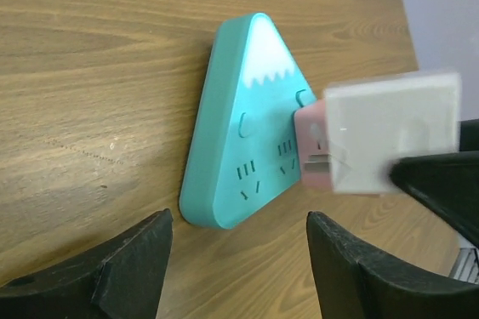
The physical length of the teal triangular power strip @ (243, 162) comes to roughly 12.9 centimeters.
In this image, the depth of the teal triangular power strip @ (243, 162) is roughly 19.9 centimeters.
